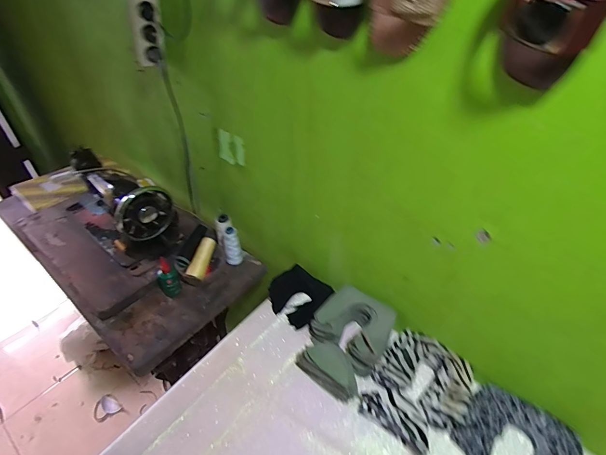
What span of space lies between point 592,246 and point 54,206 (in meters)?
1.394

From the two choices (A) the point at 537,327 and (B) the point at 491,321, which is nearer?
(A) the point at 537,327

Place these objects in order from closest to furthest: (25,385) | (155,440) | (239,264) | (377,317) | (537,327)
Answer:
1. (537,327)
2. (155,440)
3. (377,317)
4. (239,264)
5. (25,385)

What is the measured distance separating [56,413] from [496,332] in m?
1.642

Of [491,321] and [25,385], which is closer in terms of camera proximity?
[491,321]

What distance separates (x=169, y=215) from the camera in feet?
2.863

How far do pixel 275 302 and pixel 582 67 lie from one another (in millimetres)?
685

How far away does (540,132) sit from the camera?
1.287ft

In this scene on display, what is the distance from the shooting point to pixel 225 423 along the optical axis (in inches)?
24.22

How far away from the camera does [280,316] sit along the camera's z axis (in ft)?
2.580

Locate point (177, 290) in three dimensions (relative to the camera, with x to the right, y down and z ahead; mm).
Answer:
(-312, 159, 829)

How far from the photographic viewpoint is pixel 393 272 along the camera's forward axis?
27.05 inches

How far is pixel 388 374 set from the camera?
653 millimetres

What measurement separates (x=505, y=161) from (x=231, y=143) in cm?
59.7

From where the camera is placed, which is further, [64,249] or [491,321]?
[64,249]

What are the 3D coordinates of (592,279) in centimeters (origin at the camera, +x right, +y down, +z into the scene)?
(38.1, 6.9, 43.3)

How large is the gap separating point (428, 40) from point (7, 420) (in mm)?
1918

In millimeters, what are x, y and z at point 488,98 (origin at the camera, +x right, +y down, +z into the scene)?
(232, -161, 412)

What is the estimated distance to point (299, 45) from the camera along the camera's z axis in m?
0.555

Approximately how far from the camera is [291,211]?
830mm

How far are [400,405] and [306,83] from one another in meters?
0.599

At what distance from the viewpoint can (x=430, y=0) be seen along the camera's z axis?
0.363 metres

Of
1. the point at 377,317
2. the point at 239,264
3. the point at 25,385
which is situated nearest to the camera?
the point at 377,317
